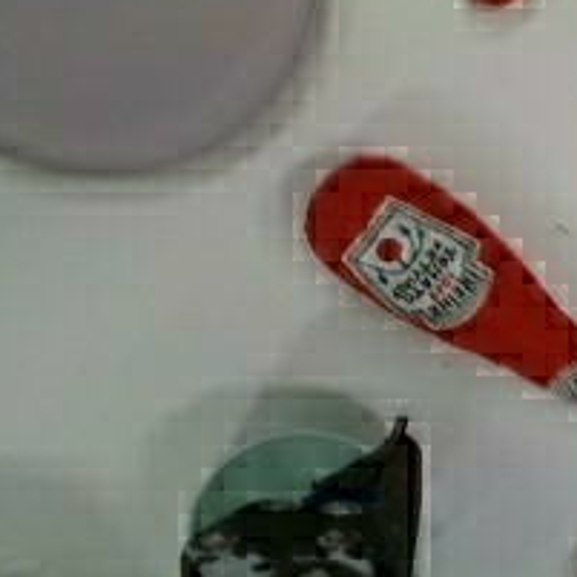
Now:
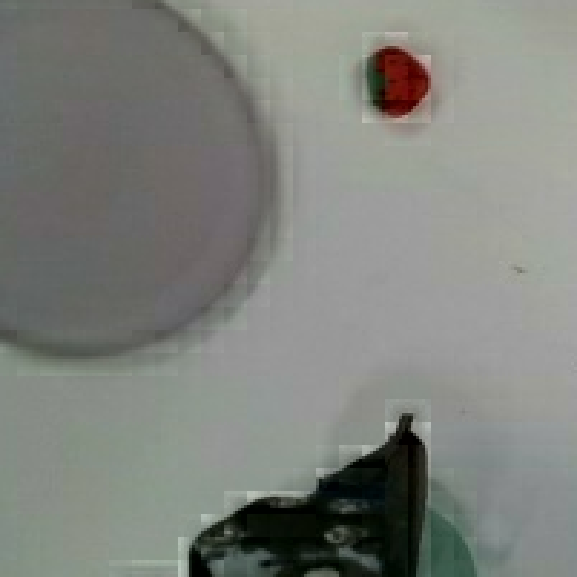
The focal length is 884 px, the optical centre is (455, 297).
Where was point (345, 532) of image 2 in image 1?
on the gripper
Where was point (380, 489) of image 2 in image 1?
on the gripper
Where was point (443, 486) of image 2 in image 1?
hidden
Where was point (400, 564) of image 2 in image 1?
on the gripper
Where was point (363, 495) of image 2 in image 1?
on the gripper
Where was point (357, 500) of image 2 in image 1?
on the gripper
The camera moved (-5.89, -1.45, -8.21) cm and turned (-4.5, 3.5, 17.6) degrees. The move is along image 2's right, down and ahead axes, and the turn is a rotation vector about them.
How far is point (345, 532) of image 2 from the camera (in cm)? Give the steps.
In image 1: it moves with the camera, so can't triangulate
Depth by eye ≈ 11.9 cm
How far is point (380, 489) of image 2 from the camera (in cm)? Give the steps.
In image 1: it moves with the camera, so can't triangulate
Depth by eye ≈ 13.0 cm
